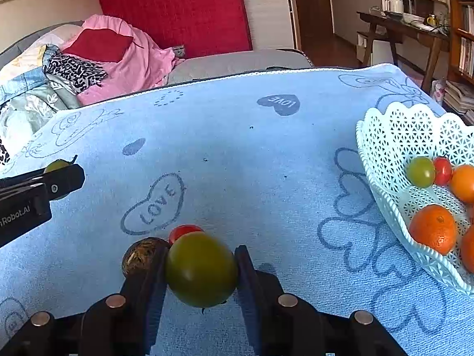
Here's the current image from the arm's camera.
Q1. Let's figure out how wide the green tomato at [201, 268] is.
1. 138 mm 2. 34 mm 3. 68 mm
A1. 2

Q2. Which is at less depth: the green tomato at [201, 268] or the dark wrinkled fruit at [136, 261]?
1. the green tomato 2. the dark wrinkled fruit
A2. 1

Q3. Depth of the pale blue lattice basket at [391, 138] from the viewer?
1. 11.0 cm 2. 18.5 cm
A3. 2

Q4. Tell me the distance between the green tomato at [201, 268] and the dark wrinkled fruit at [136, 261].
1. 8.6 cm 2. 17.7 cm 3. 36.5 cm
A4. 1

